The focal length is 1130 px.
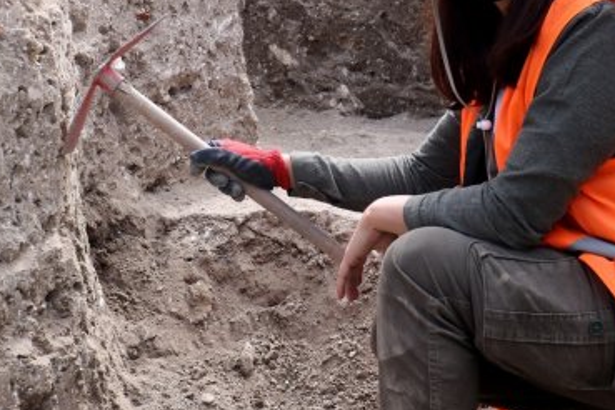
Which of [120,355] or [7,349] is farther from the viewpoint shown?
[120,355]

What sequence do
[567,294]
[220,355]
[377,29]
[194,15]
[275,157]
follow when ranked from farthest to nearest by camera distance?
[377,29]
[194,15]
[220,355]
[275,157]
[567,294]

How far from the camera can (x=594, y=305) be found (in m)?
1.98

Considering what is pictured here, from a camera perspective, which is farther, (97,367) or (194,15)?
(194,15)

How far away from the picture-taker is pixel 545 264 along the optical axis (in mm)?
2006

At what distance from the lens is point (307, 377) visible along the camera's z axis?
2955mm

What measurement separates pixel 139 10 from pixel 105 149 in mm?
513

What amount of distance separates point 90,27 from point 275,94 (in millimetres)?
1990

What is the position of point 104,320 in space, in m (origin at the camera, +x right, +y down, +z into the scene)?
(-0.48, 0.27, 2.71)

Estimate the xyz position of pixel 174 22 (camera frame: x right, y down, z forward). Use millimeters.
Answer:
(-413, -569, 3553)

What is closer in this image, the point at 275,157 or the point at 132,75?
the point at 275,157

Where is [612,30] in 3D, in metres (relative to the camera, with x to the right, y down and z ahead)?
(0.53, -0.30, 1.92)

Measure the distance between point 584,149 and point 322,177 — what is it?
75 centimetres

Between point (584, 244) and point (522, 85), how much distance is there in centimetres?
31

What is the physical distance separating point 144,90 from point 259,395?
1.02 metres

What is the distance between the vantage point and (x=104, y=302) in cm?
275

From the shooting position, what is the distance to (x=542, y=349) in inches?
78.2

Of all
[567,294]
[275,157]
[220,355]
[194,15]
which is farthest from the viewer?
[194,15]

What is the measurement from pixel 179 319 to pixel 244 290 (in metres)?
0.22

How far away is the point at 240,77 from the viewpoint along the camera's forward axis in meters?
3.80

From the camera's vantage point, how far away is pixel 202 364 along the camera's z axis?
2.92 meters

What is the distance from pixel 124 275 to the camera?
120 inches

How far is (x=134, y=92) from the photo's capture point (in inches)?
101
